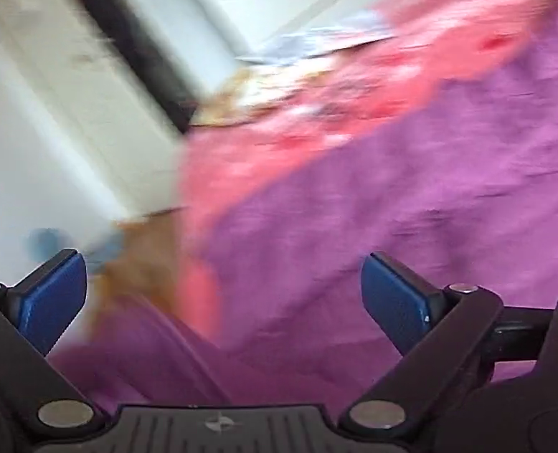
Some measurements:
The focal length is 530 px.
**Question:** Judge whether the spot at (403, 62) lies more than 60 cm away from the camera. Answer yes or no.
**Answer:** Yes.

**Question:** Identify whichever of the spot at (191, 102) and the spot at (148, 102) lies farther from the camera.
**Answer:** The spot at (191, 102).

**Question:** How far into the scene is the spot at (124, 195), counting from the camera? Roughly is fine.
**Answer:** Approximately 305 cm.

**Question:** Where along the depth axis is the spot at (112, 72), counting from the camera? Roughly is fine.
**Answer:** Approximately 266 cm.

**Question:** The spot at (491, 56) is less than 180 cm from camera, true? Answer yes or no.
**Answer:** Yes.

